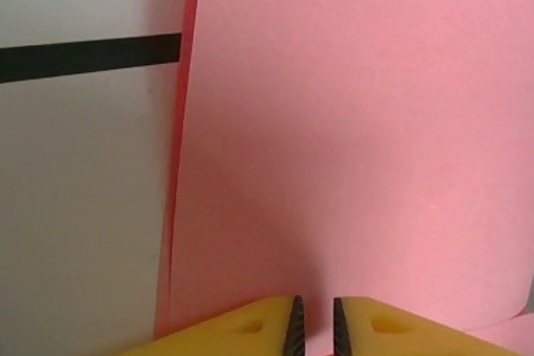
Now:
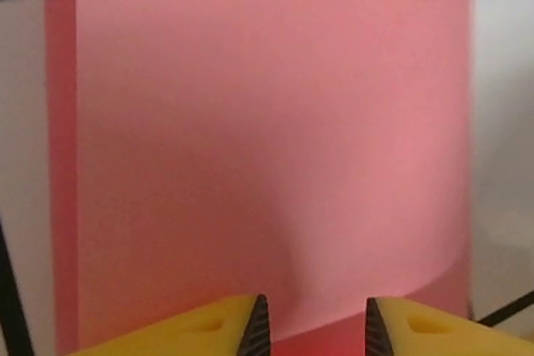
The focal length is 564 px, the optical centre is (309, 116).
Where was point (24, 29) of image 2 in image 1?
[54, 120]
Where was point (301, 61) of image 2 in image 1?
[358, 151]
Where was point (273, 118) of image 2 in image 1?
[327, 219]
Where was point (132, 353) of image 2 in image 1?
on the gripper
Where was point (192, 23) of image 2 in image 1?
[257, 111]
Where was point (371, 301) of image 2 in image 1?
on the gripper
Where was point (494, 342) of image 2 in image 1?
on the gripper
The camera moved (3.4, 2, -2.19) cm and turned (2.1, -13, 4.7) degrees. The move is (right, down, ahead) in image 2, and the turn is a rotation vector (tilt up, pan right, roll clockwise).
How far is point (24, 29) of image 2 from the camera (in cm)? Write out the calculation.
In image 1: (54, 120)
Lens distortion: small
Without the rotation = (54, 120) rotated by (-2.1, 13, -4.7) degrees = (198, 154)
Shift in x = 198 - 24 = 174 px
Pixels from centre = 198 - 309 = -111 px
Depth = (focal length · move right - pixels from centre · move ahead) / shift = (564 · 3.4 - (-111) · (-2.19)) / 174 = (1917.6 - 243.09) / 174 = 1674.51 / 174 = 9.6 cm
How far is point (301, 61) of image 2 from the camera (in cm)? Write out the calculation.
In image 1: (358, 151)
Lens distortion: small
Without the rotation = (358, 151) rotated by (-2.1, 13, -4.7) degrees = (496, 164)
Shift in x = 496 - 301 = 195 px
Pixels from centre = 496 - 309 = 187 px
Depth = (focal length · move right - pixels from centre · move ahead) / shift = (564 · 3.4 - 187 · (-2.19)) / 195 = (1917.6 - (-409.53)) / 195 = 2327.13 / 195 = 11.9 cm
